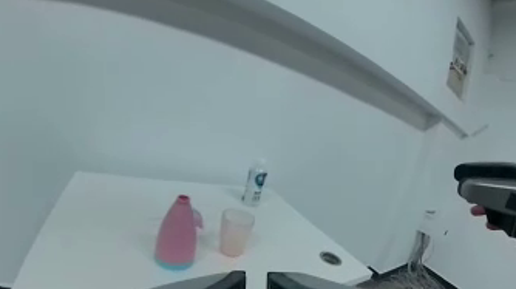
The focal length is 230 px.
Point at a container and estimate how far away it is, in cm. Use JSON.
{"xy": [176, 234], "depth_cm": 42.8}
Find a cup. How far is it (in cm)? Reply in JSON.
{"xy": [235, 231], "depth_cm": 50.9}
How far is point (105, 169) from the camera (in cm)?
78.3
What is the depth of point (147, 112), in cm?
79.2
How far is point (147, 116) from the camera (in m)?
0.797
